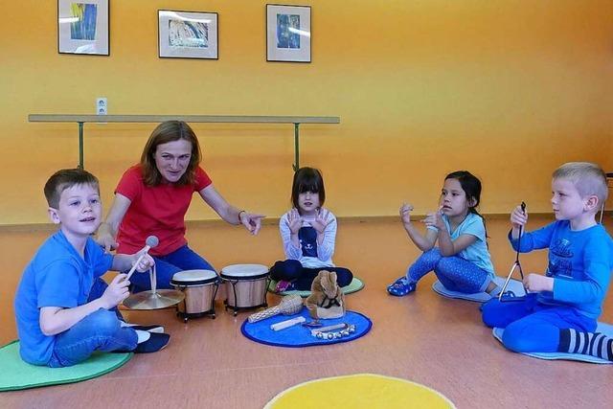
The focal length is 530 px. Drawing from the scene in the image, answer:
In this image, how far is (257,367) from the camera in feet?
5.70

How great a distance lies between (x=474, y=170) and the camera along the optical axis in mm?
5305

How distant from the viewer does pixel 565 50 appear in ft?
17.5

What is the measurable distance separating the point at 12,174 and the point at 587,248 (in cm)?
447

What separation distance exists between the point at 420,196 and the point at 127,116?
2.82m

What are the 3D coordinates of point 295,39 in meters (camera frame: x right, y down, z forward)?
(-0.10, -1.51, 4.89)

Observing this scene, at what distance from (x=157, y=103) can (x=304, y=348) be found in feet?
11.3

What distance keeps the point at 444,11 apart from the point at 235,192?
265 centimetres

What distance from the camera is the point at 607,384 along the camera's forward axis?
160 centimetres

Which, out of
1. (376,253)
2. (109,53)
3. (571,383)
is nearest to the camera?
(571,383)

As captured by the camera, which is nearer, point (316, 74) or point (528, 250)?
point (528, 250)

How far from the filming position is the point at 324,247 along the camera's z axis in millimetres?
2715

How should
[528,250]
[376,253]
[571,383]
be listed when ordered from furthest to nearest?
[376,253]
[528,250]
[571,383]

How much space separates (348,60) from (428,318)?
3.32m

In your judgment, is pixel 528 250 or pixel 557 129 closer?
pixel 528 250

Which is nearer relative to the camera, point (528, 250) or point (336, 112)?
point (528, 250)

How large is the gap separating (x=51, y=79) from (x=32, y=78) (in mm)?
153

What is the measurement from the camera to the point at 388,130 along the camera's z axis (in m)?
5.16

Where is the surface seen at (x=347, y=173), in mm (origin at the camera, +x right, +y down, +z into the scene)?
(391, -295, 5113)

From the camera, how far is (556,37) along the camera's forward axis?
17.4 ft

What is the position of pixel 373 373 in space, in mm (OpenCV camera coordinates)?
(212, 536, 1692)

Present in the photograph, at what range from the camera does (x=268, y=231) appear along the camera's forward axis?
4.62 meters

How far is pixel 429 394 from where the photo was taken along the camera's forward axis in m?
1.52
